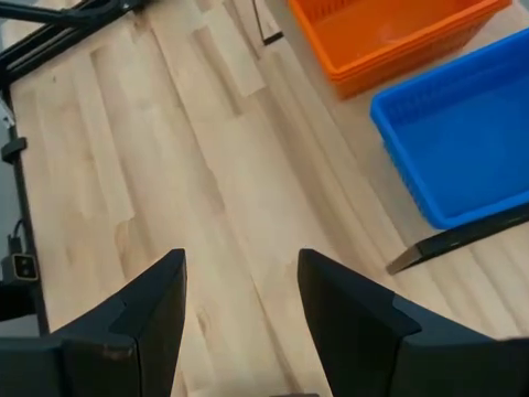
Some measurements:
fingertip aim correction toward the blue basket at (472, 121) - 22 centimeters right, 1 centimeter up
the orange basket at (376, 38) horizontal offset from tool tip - 15 centimeters right
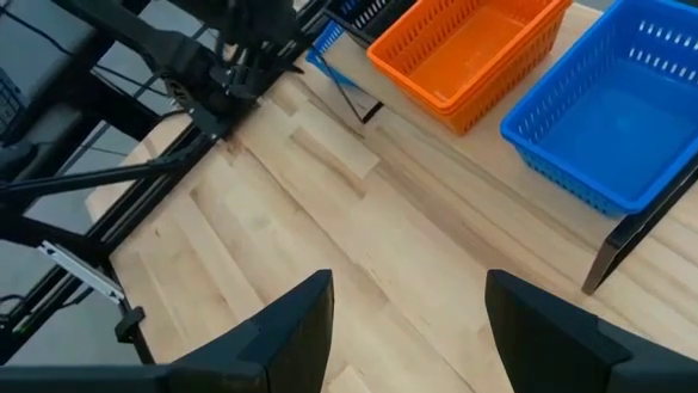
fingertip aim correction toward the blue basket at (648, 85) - 22 centimeters right, 5 centimeters up
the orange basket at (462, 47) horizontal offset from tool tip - 7 centimeters right
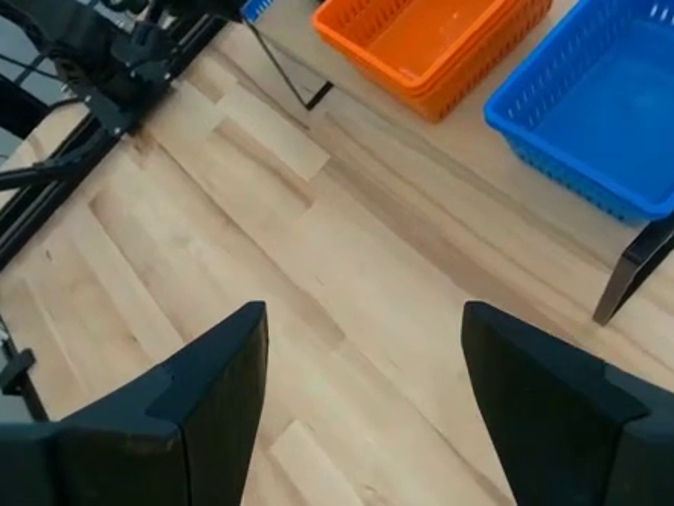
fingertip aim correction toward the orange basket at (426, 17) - 7 centimeters right, 8 centimeters up
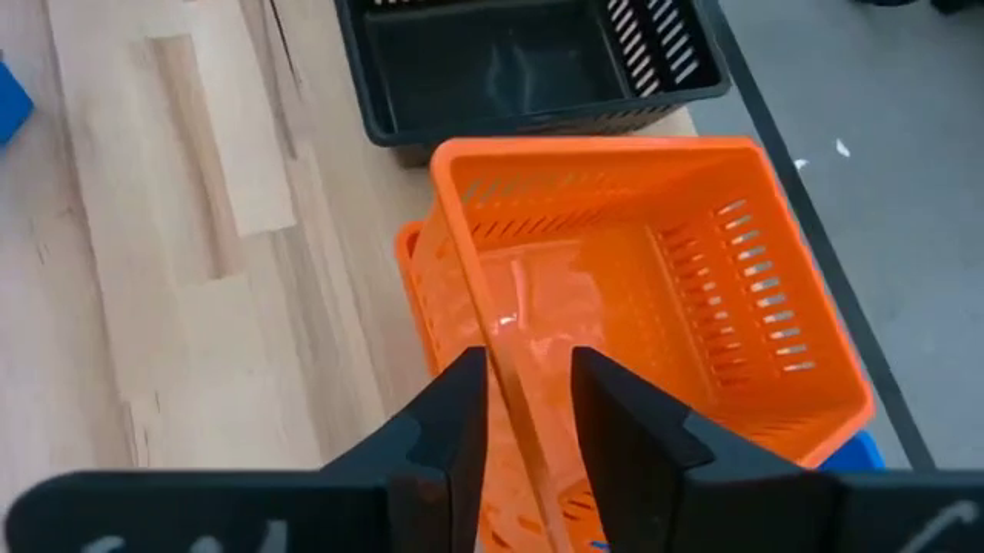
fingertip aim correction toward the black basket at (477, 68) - 2 centimeters left, 8 centimeters up
